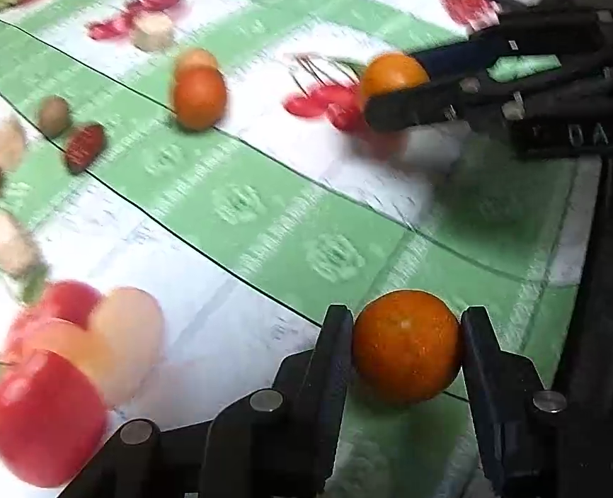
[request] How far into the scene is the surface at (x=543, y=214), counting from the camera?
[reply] Roughly 17.7 cm.
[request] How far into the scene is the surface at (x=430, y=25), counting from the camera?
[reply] Roughly 28.0 cm.
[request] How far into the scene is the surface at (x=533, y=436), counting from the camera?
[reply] Roughly 6.8 cm.
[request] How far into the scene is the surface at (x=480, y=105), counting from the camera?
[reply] Roughly 13.4 cm.
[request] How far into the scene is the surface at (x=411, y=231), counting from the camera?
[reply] Roughly 17.2 cm.
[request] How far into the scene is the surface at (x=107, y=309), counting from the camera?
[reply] Roughly 14.8 cm.
